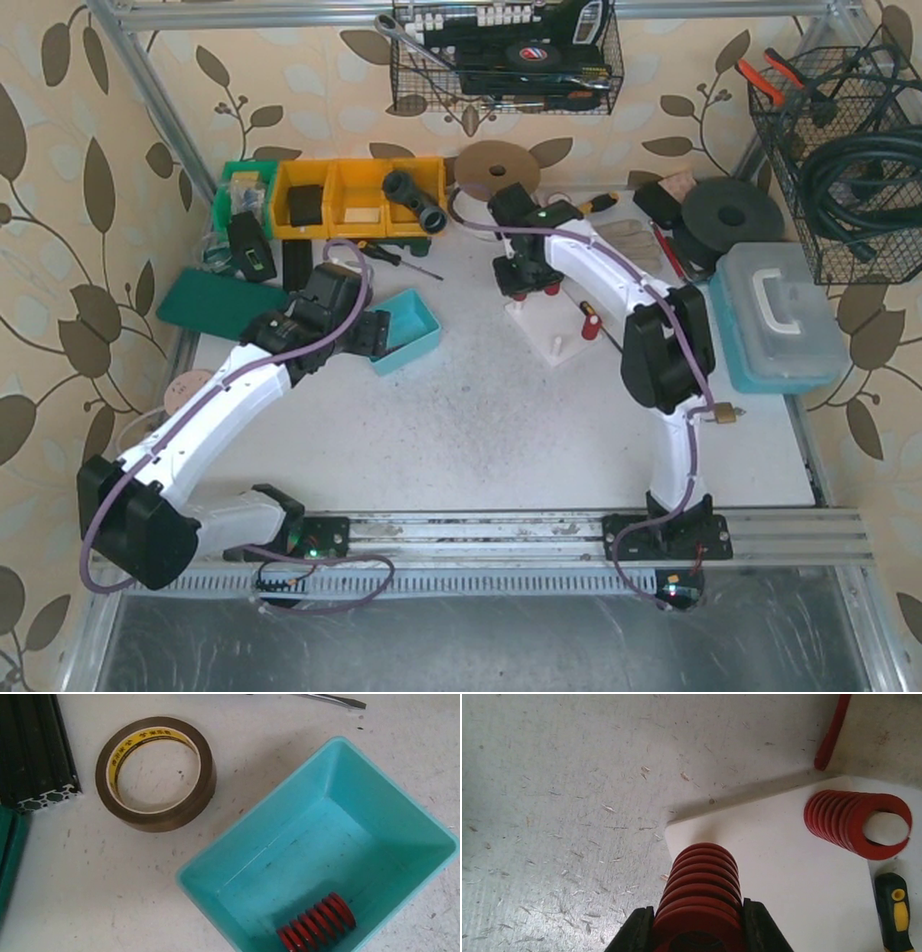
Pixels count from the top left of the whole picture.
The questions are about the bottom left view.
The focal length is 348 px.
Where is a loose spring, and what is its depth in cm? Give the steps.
Location: (316, 927)
Edge pixels: (287, 948), (348, 907)
Apparent size = √((348 - 287)² + (948 - 907)²) = 73 px
Real size ≈ 5.1 cm
Depth = focal length · real size / apparent size = 348 · 5.1 / 73 = 24.3 cm
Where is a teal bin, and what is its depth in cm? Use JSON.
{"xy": [249, 850], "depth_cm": 26.3}
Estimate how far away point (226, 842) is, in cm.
22.6
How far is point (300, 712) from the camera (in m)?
0.314
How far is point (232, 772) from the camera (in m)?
0.303
